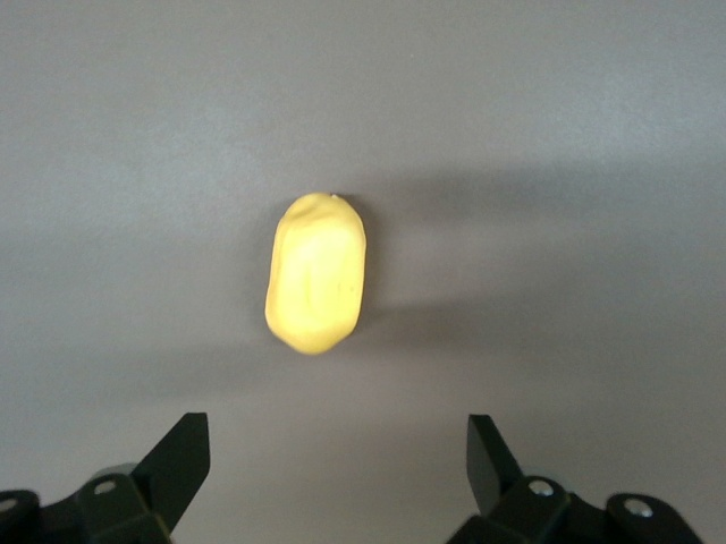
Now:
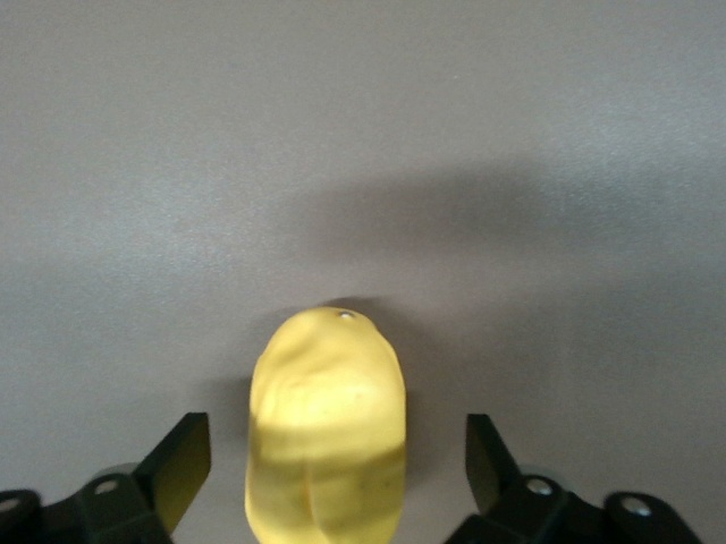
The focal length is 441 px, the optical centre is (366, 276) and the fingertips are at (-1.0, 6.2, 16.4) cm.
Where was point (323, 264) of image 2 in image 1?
[320, 171]
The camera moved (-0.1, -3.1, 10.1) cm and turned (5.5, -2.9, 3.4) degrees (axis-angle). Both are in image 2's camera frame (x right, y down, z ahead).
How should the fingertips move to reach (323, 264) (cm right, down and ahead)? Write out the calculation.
In image 1: (320, 171)
Lens distortion: small
With the camera's turn undone = (320, 171) rotated by (-5.5, 2.9, -3.4) degrees = (338, 217)
Shift in y = 217 - 264 = -47 px
Pixels from centre = 217 - 276 = -59 px
Depth = (focal length × move down - pixels from centre × move ahead) / shift = (441 × (-3.1) - (-59) × 10.1) / (-47) = (-1367.1 - (-595.9)) / (-47) = -771.2 / (-47) = 16.4 cm
Right of the camera = (x - centre x) × depth / focal length = (323 - 366) × 16.4 / 441 = -1.6 cm
Down from the camera = (y - centre y) × depth / focal length = (264 - 276) × 16.4 / 441 = -0.4 cm
Offset = (right, down, depth) - fingertips = (-1.6, -0.4, 16.4) - (-1.0, 6.2, 16.4) = (-0.6, -6.6, 0.0) cm
Between the fingers? no
